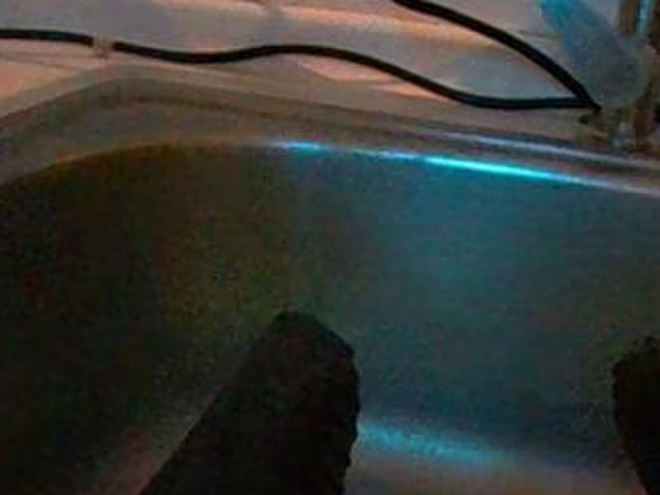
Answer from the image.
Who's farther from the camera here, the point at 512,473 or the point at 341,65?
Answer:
the point at 341,65
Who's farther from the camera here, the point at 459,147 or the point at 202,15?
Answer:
the point at 202,15
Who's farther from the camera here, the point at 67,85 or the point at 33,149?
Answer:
the point at 67,85
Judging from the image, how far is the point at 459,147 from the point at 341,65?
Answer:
11.5 cm
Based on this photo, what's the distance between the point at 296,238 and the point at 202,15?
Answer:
16.5 cm
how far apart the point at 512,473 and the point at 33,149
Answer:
26.1 cm
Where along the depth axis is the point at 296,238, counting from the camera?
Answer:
38.6 cm
